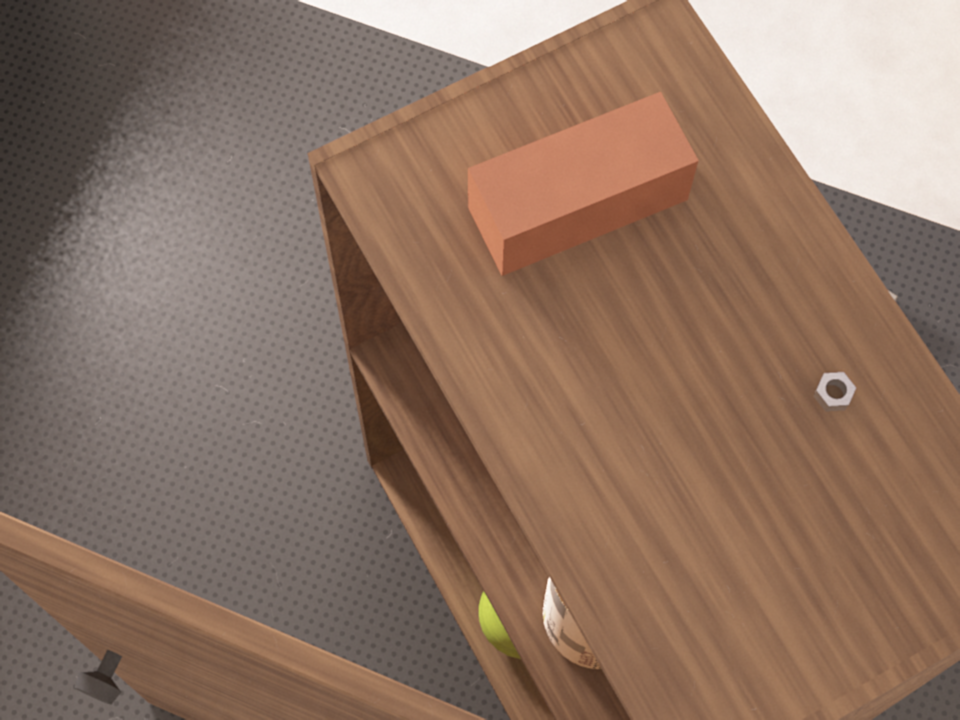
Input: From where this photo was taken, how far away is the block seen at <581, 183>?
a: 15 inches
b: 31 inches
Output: b
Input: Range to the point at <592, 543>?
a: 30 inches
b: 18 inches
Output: a
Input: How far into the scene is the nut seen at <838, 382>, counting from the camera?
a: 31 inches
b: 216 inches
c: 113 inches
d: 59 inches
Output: a
